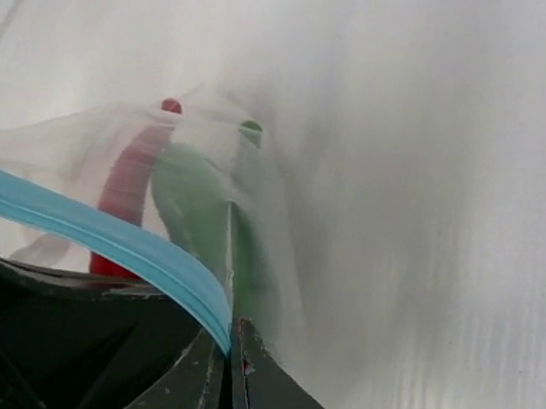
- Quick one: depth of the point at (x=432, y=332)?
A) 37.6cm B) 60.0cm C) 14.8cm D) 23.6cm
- D
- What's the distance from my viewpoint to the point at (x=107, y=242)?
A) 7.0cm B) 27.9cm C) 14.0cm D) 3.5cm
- C
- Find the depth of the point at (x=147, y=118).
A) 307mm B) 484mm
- A
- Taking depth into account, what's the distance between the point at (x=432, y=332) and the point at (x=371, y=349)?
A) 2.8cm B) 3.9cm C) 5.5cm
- A
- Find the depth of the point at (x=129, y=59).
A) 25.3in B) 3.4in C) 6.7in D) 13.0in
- D
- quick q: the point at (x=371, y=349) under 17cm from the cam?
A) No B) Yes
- A
